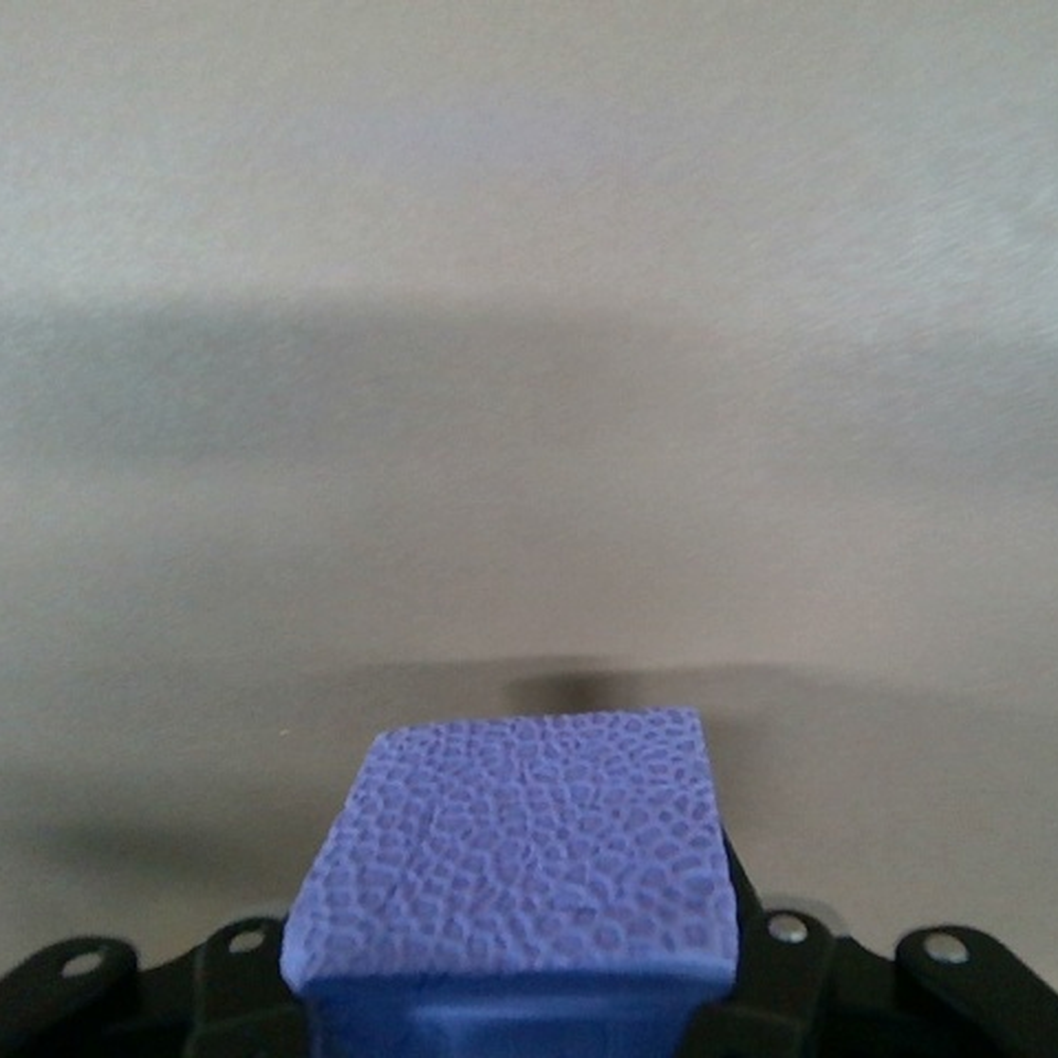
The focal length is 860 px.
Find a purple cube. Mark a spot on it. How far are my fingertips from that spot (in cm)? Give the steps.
Where the fingertips would meet: at (544, 843), depth: about 16.4 cm
Purple cube: at (519, 887), depth: about 11.0 cm
Forward = object depth - fingertip depth = 11.0 - 16.4 = -5.4 cm
Right of the fingertips: about 0.0 cm
Down from the fingertips: about -1.4 cm
Distance = sqrt(forward^2 + right^2 + down^2) = sqrt((-5.4)^2 + 0.0^2 + (-1.4)^2) = 5.6 cm
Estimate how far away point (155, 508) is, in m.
0.182
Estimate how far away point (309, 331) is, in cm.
17.1
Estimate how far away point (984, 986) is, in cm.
9.8
